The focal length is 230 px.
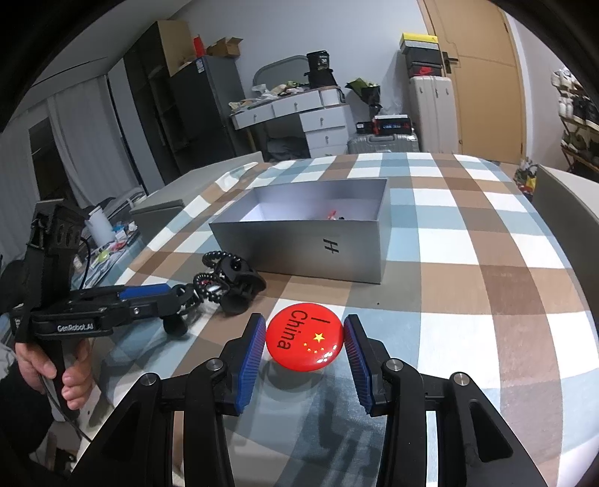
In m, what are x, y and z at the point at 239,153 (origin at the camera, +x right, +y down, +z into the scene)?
(-0.612, -0.991, 1.909)

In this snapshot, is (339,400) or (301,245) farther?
(301,245)

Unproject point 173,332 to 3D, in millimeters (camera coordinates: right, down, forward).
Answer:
(-125, 68, 185)

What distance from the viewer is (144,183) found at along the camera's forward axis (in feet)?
8.233

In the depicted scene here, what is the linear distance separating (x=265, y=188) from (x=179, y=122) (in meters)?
2.456

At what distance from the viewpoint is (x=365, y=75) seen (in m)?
1.473

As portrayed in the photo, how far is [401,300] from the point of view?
179mm

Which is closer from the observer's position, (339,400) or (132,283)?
(339,400)

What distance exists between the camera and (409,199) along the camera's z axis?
31.0 centimetres

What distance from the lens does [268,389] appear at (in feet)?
0.471

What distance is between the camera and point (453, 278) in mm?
179

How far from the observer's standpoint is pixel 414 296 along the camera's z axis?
0.586 feet

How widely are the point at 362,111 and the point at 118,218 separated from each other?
2.128 m

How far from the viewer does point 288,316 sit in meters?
0.126

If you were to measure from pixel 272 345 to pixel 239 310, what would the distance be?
10.5 centimetres

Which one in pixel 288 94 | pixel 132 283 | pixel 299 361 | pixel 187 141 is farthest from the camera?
pixel 187 141

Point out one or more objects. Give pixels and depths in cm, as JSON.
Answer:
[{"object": "shiny red round badge", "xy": [305, 341], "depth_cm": 11.4}]

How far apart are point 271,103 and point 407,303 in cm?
185.6
